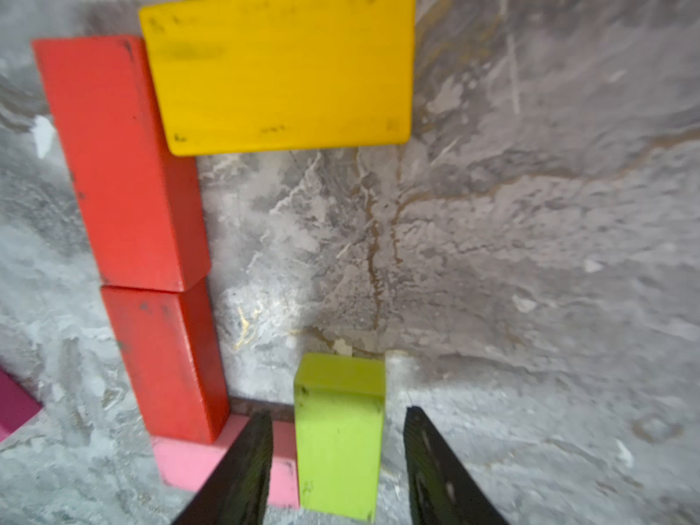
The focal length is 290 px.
depth from camera for point (x=182, y=347)
(in inches) Answer: 3.7in
depth from camera for point (x=666, y=76)
(in inches) Answer: 2.7in
depth from camera for point (x=541, y=204)
(in inches) Answer: 3.2in
depth from camera for point (x=30, y=508)
(in inches) Answer: 7.0in
